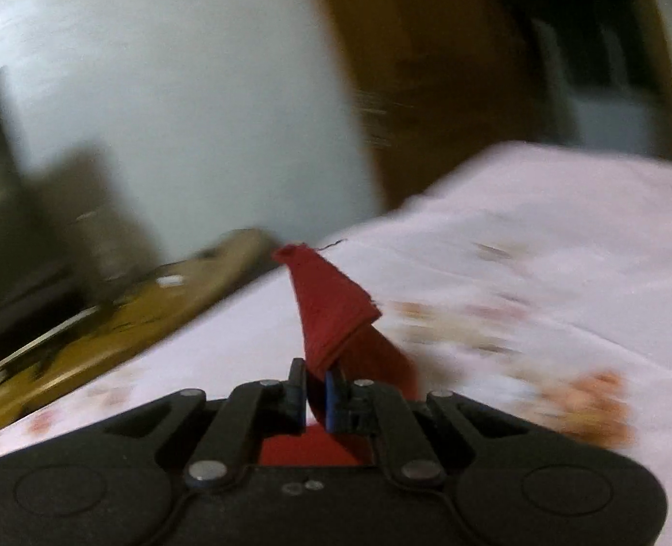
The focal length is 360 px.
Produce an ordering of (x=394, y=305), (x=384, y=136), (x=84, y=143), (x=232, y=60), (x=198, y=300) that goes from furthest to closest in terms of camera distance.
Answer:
1. (x=384, y=136)
2. (x=232, y=60)
3. (x=84, y=143)
4. (x=198, y=300)
5. (x=394, y=305)

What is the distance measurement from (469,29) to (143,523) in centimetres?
180.9

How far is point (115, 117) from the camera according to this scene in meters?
0.918

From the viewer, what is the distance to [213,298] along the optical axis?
79.0cm

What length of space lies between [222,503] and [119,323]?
0.915 metres

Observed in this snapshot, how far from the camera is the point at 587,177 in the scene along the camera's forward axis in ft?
1.527

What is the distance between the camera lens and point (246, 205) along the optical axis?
1.208 m

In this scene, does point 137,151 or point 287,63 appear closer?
point 137,151

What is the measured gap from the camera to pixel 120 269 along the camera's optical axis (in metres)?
0.901

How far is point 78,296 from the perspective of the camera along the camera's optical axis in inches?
29.43

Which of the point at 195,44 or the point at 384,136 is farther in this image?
the point at 384,136

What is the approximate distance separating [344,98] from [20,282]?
1249 mm

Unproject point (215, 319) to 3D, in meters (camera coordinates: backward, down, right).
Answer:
(-0.460, 0.062, -0.161)

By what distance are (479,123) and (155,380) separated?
155.9cm

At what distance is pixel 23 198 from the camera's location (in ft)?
2.018

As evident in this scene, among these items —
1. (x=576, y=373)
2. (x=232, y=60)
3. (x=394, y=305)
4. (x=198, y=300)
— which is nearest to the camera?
(x=576, y=373)

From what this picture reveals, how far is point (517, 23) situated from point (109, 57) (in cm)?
197.1

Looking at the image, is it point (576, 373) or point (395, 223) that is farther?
point (395, 223)

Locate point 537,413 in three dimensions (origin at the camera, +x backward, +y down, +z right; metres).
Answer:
(-0.197, 0.091, 0.134)

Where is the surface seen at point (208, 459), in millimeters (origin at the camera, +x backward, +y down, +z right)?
(-57, 35, -23)

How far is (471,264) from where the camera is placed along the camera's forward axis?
1.289 feet

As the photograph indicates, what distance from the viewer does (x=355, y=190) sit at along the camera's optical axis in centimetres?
138.9

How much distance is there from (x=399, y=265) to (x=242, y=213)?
890mm
